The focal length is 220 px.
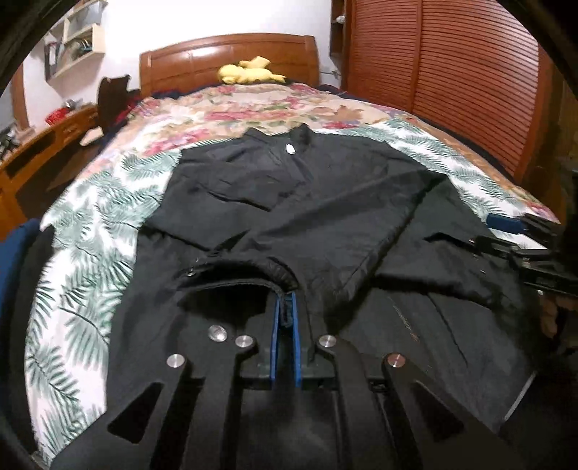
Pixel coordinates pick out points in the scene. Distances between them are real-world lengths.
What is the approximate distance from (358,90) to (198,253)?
5.327 ft

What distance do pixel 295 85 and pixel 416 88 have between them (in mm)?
906

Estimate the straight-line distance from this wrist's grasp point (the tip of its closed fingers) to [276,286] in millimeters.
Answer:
11

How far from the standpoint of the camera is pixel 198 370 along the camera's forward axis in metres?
0.06

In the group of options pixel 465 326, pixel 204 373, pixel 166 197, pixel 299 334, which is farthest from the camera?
pixel 166 197

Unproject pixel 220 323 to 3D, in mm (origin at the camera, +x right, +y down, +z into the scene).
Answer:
(-52, 64, 158)

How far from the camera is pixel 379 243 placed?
0.700 feet

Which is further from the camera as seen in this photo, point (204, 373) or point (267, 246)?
point (267, 246)

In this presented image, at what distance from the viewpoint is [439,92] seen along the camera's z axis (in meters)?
0.68

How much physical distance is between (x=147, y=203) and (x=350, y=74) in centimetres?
169.4

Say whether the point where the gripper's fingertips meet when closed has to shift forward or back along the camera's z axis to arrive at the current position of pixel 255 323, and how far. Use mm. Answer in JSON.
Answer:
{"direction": "back", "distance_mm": 36}

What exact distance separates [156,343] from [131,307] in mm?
47

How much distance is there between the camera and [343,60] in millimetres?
1247

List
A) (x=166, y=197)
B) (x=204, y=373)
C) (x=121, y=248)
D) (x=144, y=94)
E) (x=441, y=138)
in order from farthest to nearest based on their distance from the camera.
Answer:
1. (x=144, y=94)
2. (x=441, y=138)
3. (x=166, y=197)
4. (x=121, y=248)
5. (x=204, y=373)

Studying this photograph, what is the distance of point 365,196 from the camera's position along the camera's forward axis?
0.866 ft

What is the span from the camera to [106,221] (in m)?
0.27

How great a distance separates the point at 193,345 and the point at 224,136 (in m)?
0.59

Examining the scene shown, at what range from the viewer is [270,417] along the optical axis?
0.347 feet

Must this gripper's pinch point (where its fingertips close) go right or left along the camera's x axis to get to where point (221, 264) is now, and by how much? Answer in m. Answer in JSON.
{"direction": "left", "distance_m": 0.047}

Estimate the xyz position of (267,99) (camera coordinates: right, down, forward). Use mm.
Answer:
(-113, -793, 1071)

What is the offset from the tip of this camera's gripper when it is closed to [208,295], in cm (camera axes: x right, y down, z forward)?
(-6.5, 1.1, 4.2)

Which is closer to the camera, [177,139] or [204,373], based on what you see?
[204,373]

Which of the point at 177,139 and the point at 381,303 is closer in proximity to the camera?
the point at 381,303

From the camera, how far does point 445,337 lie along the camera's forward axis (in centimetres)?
14.6

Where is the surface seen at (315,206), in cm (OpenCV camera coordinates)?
(3.2, -3.8, 25.1)

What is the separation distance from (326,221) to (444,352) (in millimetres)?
184

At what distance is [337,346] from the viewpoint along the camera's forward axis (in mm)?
75
